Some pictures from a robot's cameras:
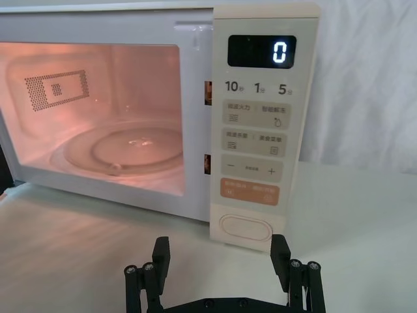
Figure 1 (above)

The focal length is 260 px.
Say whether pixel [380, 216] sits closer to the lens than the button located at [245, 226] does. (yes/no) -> no
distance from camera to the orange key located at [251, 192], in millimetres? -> ~255 millimetres
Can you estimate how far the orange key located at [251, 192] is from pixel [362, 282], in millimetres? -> ~153 millimetres
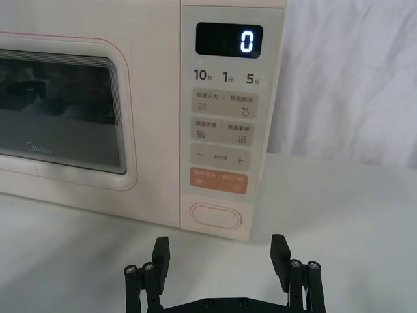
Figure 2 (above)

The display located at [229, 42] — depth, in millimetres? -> ~202 millimetres
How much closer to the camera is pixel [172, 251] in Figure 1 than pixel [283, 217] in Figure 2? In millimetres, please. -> 52 millimetres
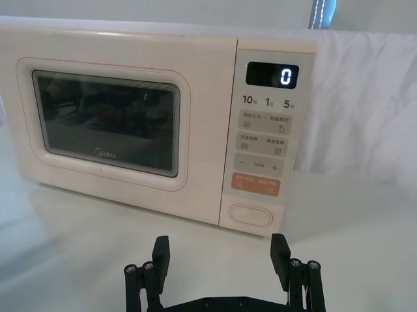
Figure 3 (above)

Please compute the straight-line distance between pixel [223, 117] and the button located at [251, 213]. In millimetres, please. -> ~130 millimetres
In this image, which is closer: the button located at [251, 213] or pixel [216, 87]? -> pixel [216, 87]
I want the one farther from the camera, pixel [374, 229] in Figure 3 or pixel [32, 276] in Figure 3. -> pixel [374, 229] in Figure 3
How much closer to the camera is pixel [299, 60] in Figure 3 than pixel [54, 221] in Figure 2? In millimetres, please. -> 60 millimetres
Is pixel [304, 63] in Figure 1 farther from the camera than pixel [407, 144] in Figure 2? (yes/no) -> no
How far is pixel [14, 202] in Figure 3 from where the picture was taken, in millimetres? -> ~388 millimetres
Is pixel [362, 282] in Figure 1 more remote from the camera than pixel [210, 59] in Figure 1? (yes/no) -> yes
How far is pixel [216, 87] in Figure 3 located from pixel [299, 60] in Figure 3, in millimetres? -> ~90 millimetres
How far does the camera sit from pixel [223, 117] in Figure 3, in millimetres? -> ~299 millimetres
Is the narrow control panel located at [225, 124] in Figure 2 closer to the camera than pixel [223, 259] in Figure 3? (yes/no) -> yes
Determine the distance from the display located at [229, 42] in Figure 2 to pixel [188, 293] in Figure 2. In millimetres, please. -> ~227 millimetres
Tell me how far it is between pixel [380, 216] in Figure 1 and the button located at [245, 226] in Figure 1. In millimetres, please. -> ~225 millimetres
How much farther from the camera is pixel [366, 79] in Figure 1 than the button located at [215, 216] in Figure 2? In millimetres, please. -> 225 millimetres
